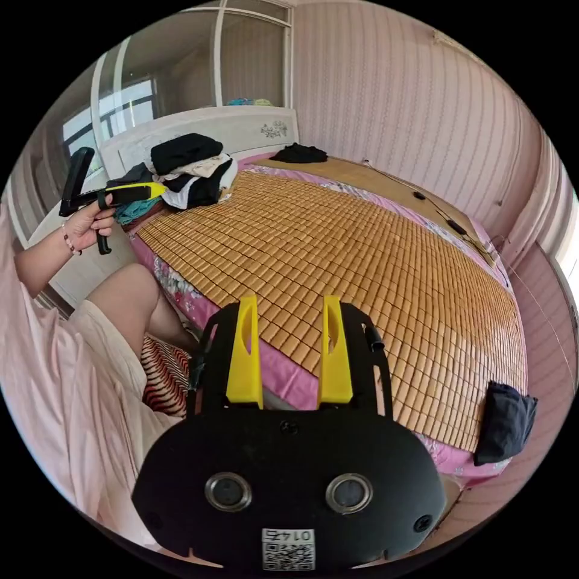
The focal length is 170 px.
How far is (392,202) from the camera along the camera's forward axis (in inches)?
30.46

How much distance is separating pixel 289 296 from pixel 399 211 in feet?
2.584

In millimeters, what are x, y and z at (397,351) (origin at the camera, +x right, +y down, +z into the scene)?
(227, 120, 307)

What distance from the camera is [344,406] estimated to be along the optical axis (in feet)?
0.184

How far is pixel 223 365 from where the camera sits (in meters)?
0.069

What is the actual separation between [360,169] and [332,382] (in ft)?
5.720

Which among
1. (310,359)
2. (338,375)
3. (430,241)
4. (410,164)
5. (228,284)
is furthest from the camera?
(410,164)

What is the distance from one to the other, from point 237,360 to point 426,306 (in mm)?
497

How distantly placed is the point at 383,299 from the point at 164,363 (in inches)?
21.36

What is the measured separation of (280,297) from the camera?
1.241ft

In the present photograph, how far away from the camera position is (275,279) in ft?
1.339

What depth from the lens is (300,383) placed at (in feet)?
0.904

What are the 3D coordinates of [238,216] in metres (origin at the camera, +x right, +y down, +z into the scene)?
(-0.202, -0.303, 0.588)

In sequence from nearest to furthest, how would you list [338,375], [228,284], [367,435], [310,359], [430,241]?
[367,435] < [338,375] < [310,359] < [228,284] < [430,241]

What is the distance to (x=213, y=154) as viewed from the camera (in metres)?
0.513

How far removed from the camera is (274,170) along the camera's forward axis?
981 millimetres

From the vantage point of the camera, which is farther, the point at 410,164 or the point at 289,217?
the point at 410,164

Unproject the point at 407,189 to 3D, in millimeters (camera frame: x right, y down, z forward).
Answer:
(934, -849, 1007)

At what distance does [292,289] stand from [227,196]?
620 mm

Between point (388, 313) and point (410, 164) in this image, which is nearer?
point (388, 313)

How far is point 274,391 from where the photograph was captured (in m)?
0.271

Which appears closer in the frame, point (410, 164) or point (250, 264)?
point (250, 264)

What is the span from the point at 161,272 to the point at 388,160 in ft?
6.560
